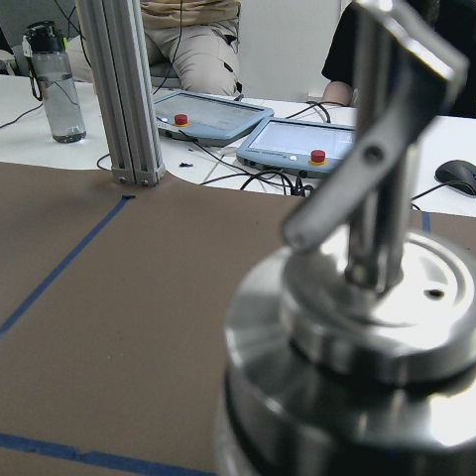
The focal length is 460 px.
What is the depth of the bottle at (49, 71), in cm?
90.5
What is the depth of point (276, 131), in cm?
103.5
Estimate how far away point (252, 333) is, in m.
0.19
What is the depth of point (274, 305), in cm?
19.6
